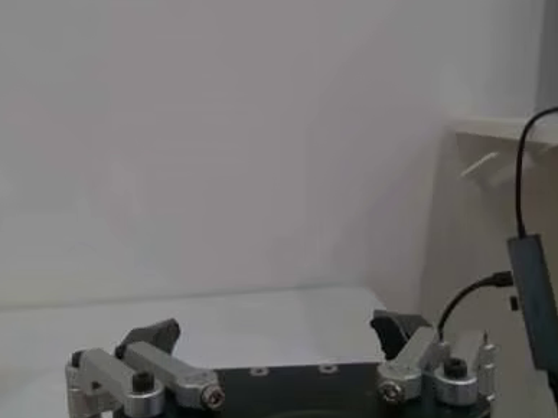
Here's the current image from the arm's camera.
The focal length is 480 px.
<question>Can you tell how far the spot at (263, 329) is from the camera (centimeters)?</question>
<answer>About 53.5 centimeters</answer>
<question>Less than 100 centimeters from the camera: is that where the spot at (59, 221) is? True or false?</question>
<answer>True</answer>
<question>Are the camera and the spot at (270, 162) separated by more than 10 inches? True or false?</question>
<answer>True</answer>
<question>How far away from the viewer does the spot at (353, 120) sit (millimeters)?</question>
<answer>About 605 millimeters</answer>
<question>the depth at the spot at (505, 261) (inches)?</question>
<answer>About 25.4 inches</answer>
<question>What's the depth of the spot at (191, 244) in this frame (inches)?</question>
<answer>About 24.4 inches</answer>
